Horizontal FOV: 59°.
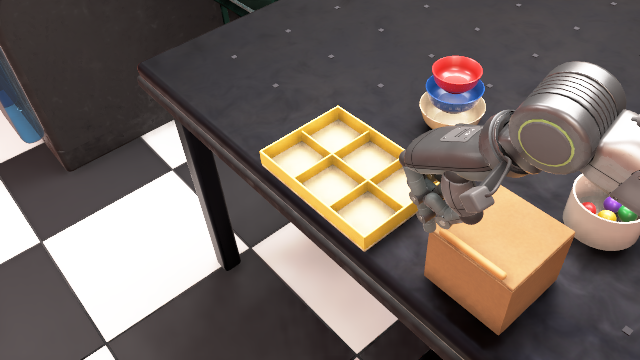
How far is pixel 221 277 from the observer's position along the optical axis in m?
1.735

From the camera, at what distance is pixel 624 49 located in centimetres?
117.4

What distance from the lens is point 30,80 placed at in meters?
1.831

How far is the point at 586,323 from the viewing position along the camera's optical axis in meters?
0.739

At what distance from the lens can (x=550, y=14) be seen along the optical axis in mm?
1289

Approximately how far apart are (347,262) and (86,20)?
142.0cm

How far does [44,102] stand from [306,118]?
1.230 metres

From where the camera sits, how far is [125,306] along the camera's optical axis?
5.514 feet

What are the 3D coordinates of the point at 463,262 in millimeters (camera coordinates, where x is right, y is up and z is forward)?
(180, -104, 711)

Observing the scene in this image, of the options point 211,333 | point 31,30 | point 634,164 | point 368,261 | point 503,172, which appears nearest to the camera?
point 634,164

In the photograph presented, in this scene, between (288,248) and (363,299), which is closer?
(363,299)

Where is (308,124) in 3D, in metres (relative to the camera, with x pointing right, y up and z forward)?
(-0.020, 0.099, 1.005)

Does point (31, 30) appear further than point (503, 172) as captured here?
Yes

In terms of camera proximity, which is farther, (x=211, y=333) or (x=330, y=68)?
(x=211, y=333)

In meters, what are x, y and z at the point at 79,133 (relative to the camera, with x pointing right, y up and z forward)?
(-0.871, 0.168, 2.047)

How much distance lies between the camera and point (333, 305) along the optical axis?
164.1 cm

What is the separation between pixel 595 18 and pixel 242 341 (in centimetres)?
120.4

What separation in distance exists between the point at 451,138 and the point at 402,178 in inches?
13.63

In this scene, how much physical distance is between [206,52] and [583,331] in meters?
0.929

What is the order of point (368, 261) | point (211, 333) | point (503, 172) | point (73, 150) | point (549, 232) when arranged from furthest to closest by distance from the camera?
point (73, 150), point (211, 333), point (368, 261), point (549, 232), point (503, 172)

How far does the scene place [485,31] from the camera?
1.254 metres

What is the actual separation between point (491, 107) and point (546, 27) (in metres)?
0.327

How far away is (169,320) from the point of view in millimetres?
1638
